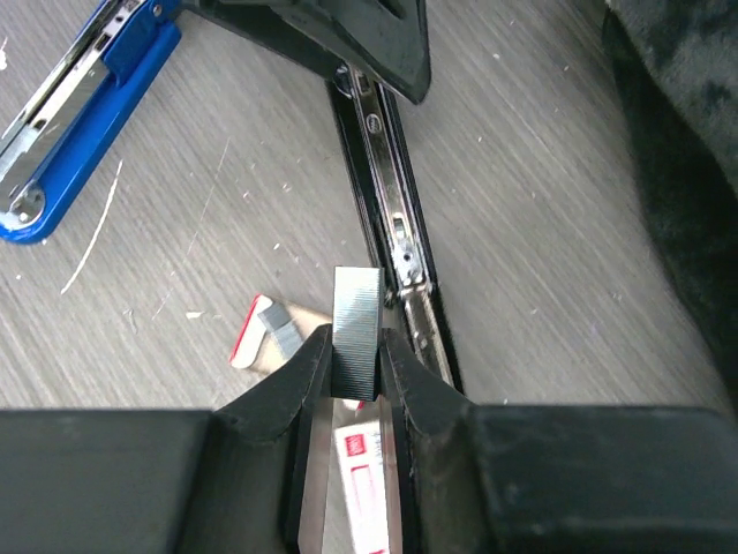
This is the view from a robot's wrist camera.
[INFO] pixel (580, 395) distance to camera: 24.2 cm
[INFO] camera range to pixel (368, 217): 25.0 cm
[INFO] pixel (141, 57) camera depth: 25.3 cm
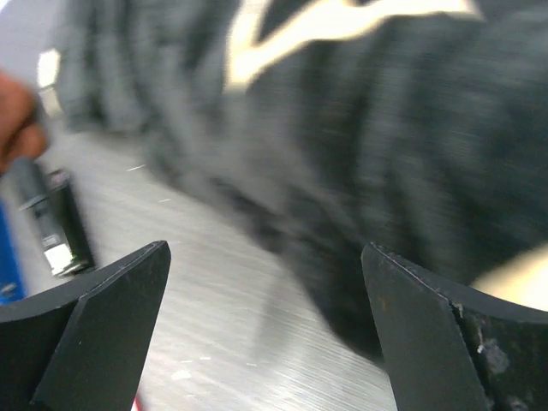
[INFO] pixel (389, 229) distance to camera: 16.0 cm
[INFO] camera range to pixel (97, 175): 41.7 cm
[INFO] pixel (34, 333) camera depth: 6.5 cm
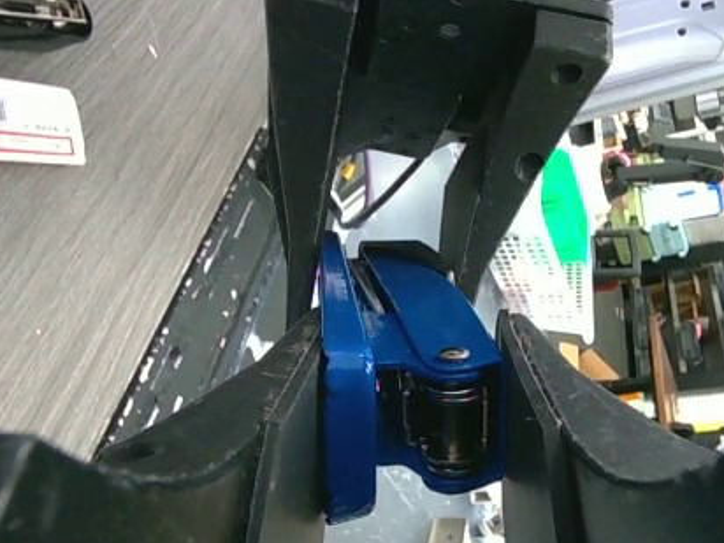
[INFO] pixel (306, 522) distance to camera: 10.3 cm
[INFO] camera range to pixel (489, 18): 17.3 cm
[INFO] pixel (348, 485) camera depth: 11.9 cm
